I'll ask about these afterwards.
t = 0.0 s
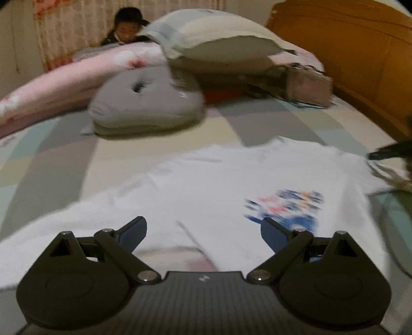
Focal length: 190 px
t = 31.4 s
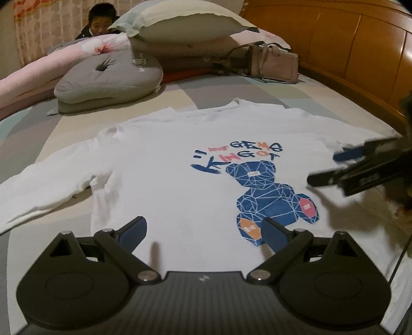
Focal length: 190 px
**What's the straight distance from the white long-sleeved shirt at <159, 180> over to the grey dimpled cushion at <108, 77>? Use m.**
0.351m.

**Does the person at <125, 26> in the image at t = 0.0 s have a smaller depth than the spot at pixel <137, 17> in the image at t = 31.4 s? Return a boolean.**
False

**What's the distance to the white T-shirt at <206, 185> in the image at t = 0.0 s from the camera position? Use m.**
0.329m.

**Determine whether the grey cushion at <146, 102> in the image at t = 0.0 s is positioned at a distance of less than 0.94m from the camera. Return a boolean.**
True

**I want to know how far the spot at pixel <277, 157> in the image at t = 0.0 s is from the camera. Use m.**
0.380m.

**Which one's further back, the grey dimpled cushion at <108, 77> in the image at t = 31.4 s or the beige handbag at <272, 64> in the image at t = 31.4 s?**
The beige handbag.

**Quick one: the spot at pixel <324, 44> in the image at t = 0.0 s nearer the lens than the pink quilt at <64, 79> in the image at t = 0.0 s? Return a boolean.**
False

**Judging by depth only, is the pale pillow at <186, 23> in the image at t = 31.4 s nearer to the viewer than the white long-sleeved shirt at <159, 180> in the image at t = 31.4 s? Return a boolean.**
False

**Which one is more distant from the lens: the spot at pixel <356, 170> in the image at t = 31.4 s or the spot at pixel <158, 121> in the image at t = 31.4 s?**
The spot at pixel <158, 121> in the image at t = 31.4 s.

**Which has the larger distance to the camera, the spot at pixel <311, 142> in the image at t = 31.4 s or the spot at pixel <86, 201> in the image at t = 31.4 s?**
The spot at pixel <311, 142> in the image at t = 31.4 s.

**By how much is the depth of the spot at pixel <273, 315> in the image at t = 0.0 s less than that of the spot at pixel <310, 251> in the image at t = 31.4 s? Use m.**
0.045m.

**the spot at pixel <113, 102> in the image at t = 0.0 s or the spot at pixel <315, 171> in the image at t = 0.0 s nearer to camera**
The spot at pixel <315, 171> in the image at t = 0.0 s.

